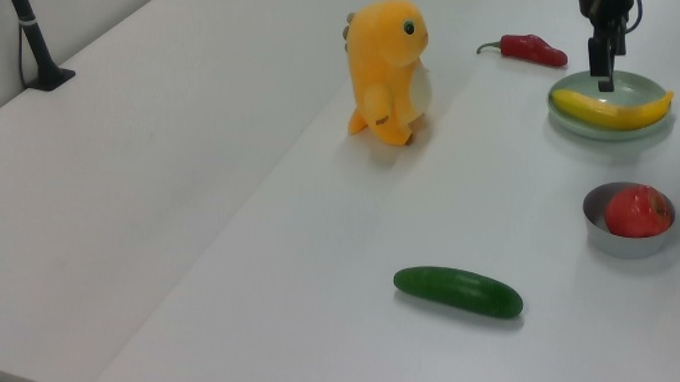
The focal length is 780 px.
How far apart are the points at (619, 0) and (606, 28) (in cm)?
4.4
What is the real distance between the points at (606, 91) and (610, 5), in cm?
13.9
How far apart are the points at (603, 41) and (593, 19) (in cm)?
3.8
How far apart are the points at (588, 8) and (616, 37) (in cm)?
6.3
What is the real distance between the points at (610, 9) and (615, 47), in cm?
6.3
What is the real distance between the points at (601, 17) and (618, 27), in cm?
4.0
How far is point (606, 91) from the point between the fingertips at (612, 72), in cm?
4.9
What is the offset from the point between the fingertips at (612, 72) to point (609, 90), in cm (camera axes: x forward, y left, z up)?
-4.4, 1.7, -3.1
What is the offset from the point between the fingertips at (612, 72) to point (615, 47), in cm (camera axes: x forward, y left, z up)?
-7.3, 1.6, 2.7
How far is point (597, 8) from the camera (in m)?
1.08
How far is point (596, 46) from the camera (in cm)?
108.5
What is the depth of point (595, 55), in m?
1.09
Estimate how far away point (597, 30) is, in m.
1.10
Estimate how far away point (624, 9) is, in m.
1.08
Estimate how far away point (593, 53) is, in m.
1.09
